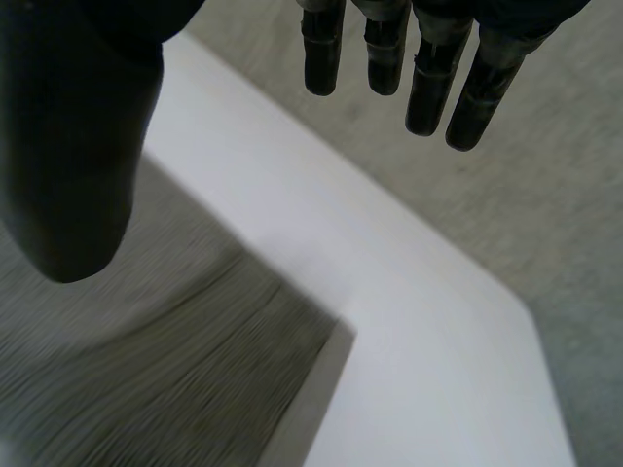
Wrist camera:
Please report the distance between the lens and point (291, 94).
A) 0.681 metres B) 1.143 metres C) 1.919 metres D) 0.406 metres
A) 0.681 metres
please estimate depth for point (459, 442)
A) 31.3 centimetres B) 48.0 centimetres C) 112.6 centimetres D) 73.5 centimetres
A) 31.3 centimetres
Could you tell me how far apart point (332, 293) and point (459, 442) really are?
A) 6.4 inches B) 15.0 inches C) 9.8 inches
A) 6.4 inches
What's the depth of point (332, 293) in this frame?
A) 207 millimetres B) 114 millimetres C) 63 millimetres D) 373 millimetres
D) 373 millimetres
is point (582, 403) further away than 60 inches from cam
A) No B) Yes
A) No
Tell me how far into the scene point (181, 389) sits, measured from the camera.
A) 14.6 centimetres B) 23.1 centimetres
B) 23.1 centimetres
